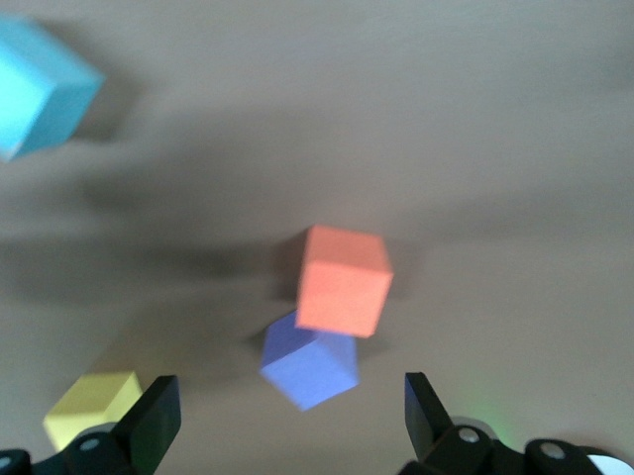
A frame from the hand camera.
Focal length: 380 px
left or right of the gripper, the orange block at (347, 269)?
For the orange block at (347, 269), it's right.
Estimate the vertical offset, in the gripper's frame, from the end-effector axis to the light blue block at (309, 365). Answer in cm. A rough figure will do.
Move 6 centimetres down.
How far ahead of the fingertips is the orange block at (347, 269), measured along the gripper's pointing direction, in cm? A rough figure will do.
About 11 centimetres along the axis.
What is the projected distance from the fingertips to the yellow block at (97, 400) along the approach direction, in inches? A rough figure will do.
8 inches or so.
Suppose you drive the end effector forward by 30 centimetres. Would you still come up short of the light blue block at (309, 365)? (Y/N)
N
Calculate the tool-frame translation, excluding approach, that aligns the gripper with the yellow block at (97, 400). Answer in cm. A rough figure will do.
It's 20 centimetres left and 12 centimetres down.
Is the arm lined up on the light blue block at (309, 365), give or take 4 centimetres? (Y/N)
N
